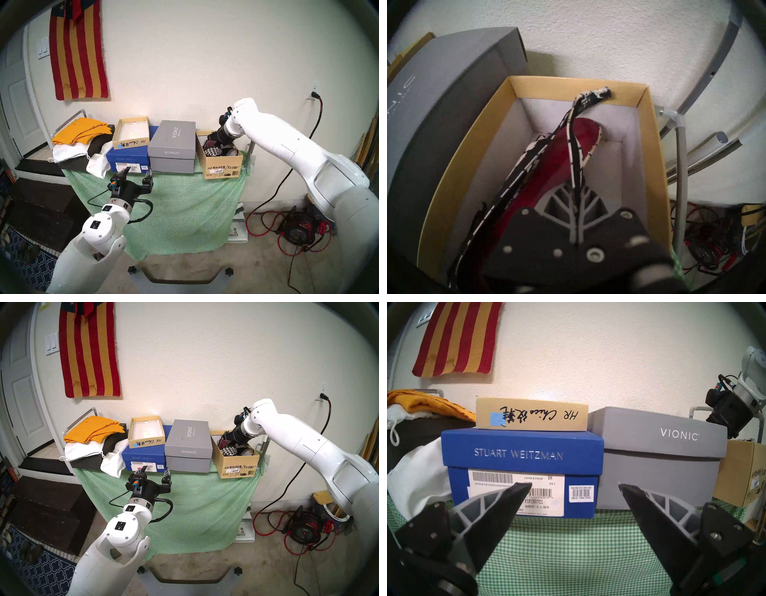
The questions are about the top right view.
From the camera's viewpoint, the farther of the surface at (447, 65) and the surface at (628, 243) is the surface at (447, 65).
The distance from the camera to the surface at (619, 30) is 163 mm.
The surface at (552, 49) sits 212 mm from the camera.
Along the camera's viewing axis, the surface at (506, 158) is 170 mm out.
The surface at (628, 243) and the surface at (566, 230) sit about 28 mm from each other.
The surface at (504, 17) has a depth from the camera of 176 mm.
